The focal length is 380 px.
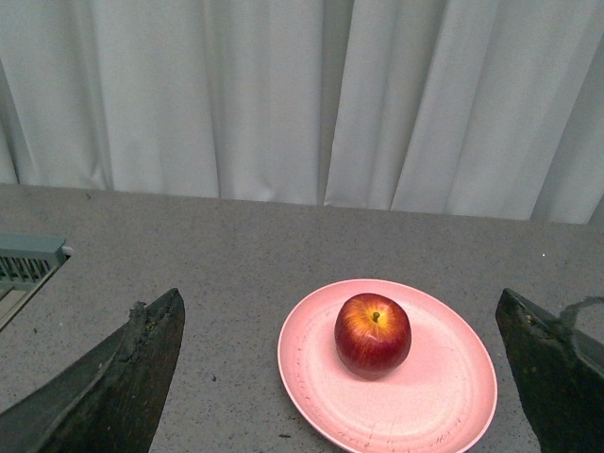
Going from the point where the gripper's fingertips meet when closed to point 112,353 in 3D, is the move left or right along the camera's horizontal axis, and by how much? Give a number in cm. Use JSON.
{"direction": "left", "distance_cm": 4.7}

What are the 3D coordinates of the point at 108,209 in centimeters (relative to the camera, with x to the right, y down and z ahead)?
(-34.7, -4.1, 67.3)

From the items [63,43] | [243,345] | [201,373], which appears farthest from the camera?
[63,43]

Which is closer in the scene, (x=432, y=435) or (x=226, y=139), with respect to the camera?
(x=432, y=435)

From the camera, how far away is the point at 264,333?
0.45 meters

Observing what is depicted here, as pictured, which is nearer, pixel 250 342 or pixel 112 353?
pixel 112 353

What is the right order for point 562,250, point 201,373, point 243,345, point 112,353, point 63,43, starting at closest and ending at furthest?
1. point 112,353
2. point 201,373
3. point 243,345
4. point 63,43
5. point 562,250

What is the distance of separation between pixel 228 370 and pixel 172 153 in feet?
1.42

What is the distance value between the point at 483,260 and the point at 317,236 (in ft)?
0.89

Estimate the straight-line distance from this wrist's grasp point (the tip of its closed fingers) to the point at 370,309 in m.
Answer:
0.29

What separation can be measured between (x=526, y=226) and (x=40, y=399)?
0.80 m

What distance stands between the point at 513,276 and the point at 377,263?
8.23 inches

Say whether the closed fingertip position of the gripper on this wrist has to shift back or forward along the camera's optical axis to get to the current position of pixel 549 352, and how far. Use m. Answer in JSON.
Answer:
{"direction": "back", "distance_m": 0.022}

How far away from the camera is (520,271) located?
0.58 meters

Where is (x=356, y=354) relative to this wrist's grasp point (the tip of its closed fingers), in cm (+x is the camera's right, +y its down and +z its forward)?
(4.3, 10.1, 26.4)

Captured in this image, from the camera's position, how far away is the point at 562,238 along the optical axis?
2.216 feet

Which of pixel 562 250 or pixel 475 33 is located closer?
pixel 475 33

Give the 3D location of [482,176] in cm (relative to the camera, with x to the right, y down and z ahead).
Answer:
(32.7, -10.1, 67.5)

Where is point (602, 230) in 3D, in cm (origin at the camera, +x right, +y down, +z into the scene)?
(57.1, -0.2, 70.7)

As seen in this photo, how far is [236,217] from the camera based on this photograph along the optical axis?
0.67 metres

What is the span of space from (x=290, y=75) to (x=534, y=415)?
1.940 feet

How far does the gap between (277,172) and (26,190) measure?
0.48 meters

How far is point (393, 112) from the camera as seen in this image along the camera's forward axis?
62.6cm

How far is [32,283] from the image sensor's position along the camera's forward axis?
0.57 m

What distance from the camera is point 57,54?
604 millimetres

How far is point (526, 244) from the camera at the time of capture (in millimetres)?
650

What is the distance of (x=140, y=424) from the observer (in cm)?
7.8
